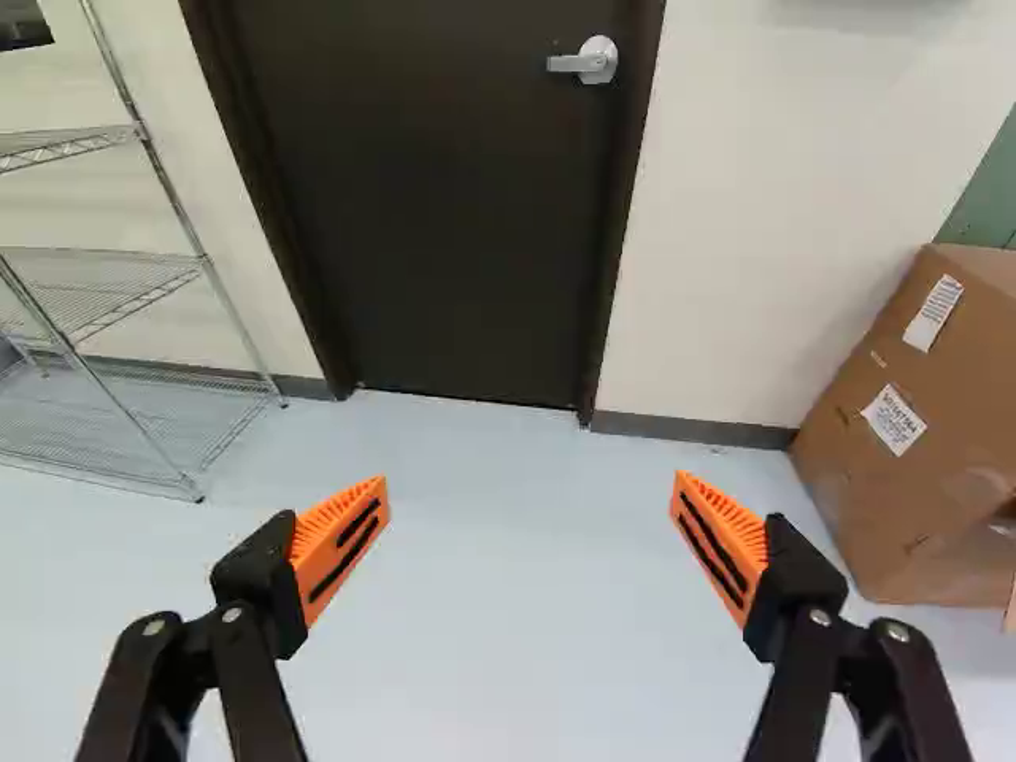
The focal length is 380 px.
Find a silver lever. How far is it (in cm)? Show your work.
Location: (594, 64)
Edges: (546, 59), (618, 59)
Size in pixels = 618 − 546 = 72 px
Real size ≈ 14.6 cm
Distance = focal length × real size / size in pixels = 380 × 14.6 / 72 = 77.1 cm
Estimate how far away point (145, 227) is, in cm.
113.3
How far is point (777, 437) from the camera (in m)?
1.213
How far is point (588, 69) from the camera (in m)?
0.733
